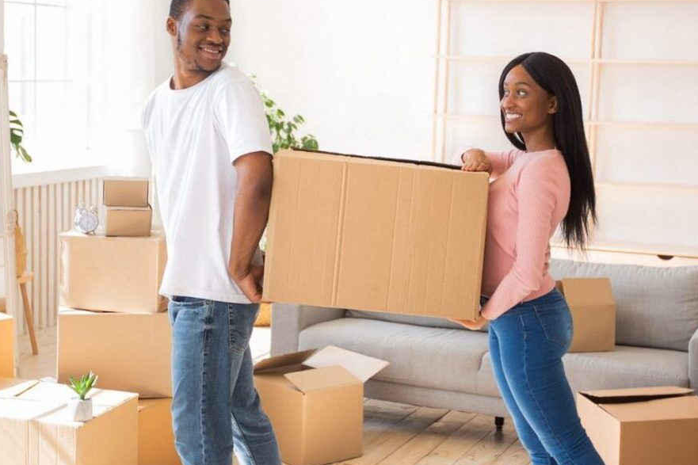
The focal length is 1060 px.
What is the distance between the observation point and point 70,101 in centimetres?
637

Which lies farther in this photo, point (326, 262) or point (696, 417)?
point (696, 417)

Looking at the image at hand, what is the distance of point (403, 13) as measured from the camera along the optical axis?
6562 millimetres

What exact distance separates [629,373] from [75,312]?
189 centimetres

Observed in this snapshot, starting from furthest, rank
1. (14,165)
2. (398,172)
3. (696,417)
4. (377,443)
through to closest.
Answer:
(14,165) > (377,443) > (696,417) > (398,172)

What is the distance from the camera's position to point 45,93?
6.13 m

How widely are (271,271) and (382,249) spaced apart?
0.24m

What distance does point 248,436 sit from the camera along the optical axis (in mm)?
2578

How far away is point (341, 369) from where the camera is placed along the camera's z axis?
12.7 feet

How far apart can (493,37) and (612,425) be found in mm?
3596

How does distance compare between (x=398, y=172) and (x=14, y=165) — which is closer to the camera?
(x=398, y=172)

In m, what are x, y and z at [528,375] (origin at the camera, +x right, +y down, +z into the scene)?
(0.39, 0.31, 2.31)

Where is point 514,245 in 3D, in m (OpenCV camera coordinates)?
(0.35, 0.03, 2.27)

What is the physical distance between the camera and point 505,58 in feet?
20.8

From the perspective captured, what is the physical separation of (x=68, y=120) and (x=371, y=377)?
3.16 metres

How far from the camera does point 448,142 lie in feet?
21.5

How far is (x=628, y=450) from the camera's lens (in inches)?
126

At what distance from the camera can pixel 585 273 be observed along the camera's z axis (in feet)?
13.7

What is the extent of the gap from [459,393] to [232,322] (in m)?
1.83

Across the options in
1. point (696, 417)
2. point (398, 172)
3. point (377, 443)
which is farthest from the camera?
point (377, 443)

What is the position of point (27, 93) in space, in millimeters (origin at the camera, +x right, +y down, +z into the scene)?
(-1815, -782, 5968)

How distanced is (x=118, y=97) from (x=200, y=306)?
4.45m
